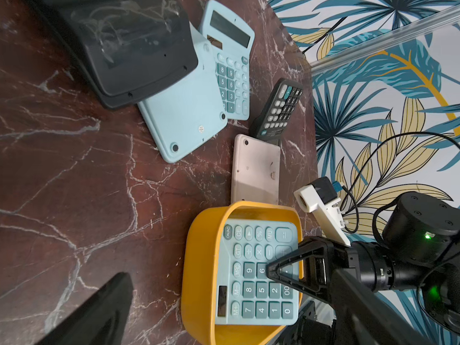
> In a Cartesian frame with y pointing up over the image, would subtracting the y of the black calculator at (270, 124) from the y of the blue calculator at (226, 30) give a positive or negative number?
positive
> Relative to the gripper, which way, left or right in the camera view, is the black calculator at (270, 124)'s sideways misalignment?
right
